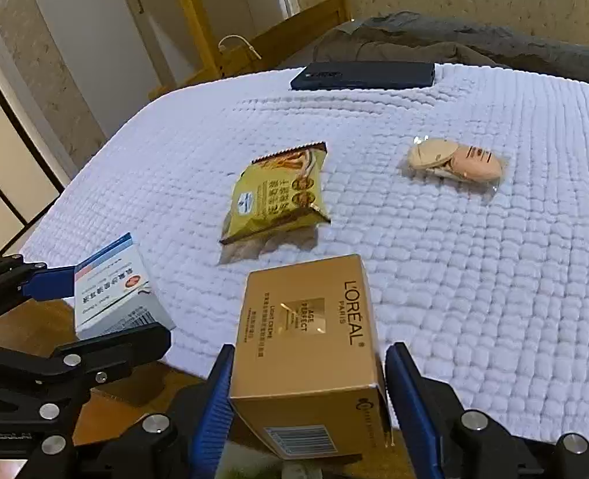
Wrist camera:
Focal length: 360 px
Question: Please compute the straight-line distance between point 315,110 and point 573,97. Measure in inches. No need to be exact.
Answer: about 12 in

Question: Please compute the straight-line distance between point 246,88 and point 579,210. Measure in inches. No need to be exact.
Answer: about 16 in

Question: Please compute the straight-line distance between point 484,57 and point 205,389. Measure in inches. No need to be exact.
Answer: about 47 in

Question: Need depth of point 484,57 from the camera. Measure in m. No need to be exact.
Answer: about 0.91 m

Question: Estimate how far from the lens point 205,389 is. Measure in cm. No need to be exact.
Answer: about 9 cm

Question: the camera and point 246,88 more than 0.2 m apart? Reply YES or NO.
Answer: YES

